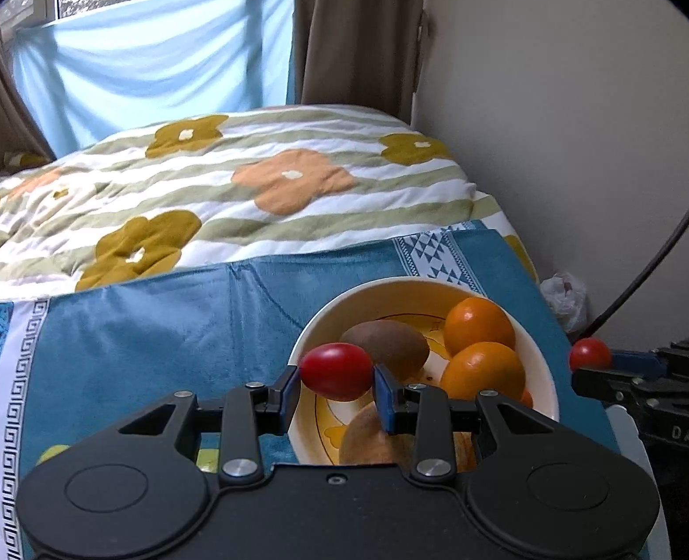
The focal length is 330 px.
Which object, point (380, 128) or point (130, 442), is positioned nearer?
point (130, 442)

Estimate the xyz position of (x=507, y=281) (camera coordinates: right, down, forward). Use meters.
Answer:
(0.173, 0.000, 0.320)

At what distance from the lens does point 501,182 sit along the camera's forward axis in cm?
93.3

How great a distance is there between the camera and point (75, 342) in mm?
230

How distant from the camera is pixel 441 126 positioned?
45.28 inches

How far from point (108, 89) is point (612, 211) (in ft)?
6.014

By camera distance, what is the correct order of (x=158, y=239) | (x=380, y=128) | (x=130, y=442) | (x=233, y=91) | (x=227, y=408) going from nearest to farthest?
1. (x=130, y=442)
2. (x=227, y=408)
3. (x=158, y=239)
4. (x=380, y=128)
5. (x=233, y=91)

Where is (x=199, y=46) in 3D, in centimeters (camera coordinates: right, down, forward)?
(-60.1, -100.7, 103.2)

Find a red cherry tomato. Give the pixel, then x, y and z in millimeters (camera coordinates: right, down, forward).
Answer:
(337, 371), at (-3, 39, 138)

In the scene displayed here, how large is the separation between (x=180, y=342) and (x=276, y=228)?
446 millimetres

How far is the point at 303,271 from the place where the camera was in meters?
0.314

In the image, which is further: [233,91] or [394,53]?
[233,91]

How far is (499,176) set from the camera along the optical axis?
3.064 ft

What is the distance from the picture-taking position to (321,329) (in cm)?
23.4

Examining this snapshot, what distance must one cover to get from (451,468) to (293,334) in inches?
8.48

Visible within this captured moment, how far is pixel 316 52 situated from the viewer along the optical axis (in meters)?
1.082

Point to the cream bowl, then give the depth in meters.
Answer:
(546, 377), 0.215 meters

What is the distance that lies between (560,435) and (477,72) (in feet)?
3.820

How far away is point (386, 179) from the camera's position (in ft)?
2.645
